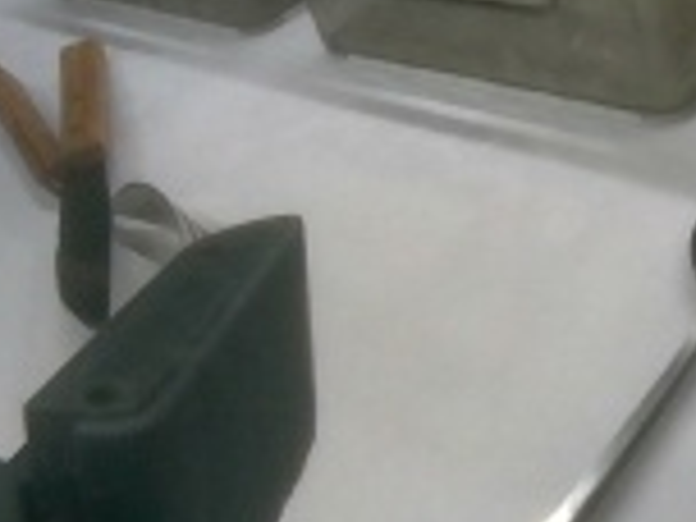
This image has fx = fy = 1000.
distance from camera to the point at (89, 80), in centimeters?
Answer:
37.8
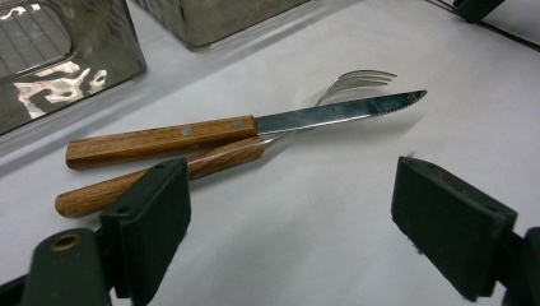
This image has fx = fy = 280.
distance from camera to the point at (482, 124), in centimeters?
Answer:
18.8
